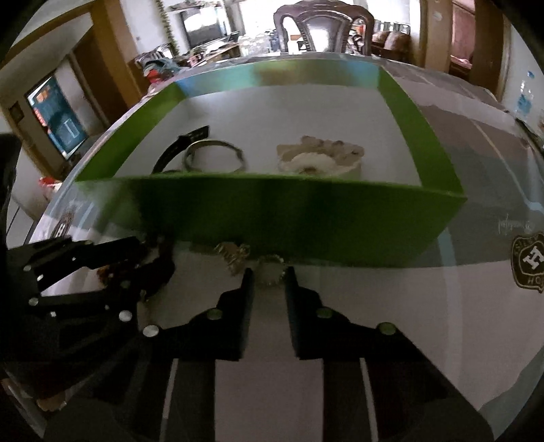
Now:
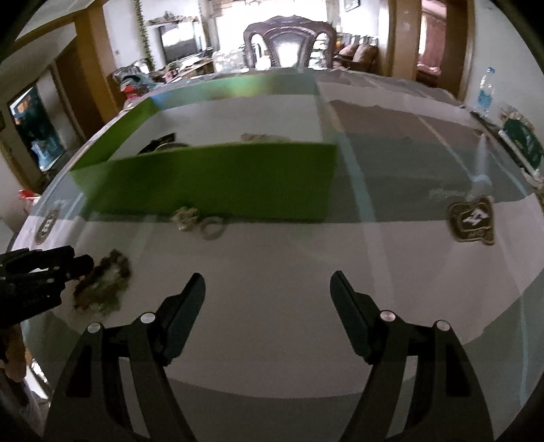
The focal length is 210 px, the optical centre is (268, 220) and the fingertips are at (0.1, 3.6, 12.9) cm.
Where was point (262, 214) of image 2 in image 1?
[338, 258]
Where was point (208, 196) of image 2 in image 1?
[264, 228]
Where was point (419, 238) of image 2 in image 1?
[489, 283]
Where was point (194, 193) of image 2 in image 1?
[244, 223]
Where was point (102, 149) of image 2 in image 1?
[118, 146]
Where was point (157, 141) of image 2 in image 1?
[186, 137]
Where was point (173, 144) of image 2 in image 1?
[208, 142]
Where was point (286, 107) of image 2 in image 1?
[342, 102]
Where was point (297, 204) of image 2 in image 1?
[386, 252]
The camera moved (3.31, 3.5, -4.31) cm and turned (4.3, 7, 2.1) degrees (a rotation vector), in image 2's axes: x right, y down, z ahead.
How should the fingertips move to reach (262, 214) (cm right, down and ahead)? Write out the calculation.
Same point in image 1: (338, 258)
Lens distortion: small
Without the rotation = (338, 258) rotated by (-4.3, -7, -2.1) degrees = (313, 271)
Parallax in y = 271 - 214 = 57 px
Pixels from centre = 271 - 220 = 51 px
Depth = (focal length · move down - pixels from centre · move ahead) / parallax = (210 · 3.5 - 51 · (-4.31)) / 57 = (735 - (-219.81)) / 57 = 954.81 / 57 = 16.8 cm
Right of the camera = (x - centre x) · depth / focal length = (262 - 268) · 16.8 / 210 = -0.5 cm
Down from the camera = (y - centre y) · depth / focal length = (214 - 220) · 16.8 / 210 = -0.5 cm
From the fingertips = (right, down, depth) - fingertips = (-0.5, -0.5, 16.8) - (0.1, 3.6, 12.9) = (-0.6, -4.1, 3.9) cm
Would the fingertips close on that exact spot? no
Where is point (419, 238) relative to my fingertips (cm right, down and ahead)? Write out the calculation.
Same point in image 1: (489, 283)
Lens distortion: too large to triangulate
Depth by eye ≈ 14.6 cm
Right of the camera ≈ 12.9 cm
Down from the camera ≈ 1.5 cm
From the fingertips = (right, down, depth) - fingertips = (12.9, 1.5, 14.6) - (0.1, 3.6, 12.9) = (12.8, -2.1, 1.7) cm
Would the fingertips close on that exact spot? no
